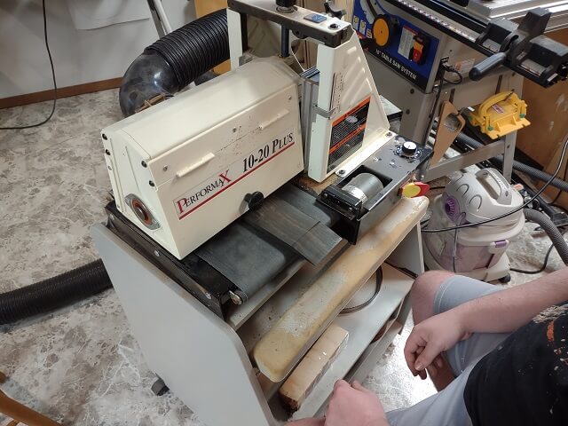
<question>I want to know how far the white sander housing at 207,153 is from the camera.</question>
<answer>Around 763 millimeters</answer>
